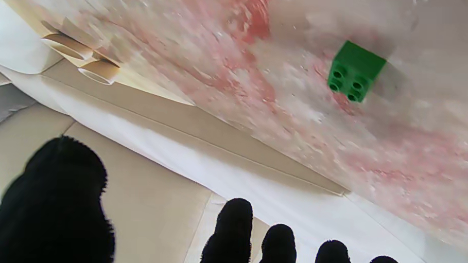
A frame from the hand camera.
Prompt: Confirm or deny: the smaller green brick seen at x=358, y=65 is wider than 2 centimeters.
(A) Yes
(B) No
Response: A

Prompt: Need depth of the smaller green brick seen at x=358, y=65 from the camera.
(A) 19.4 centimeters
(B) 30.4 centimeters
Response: A

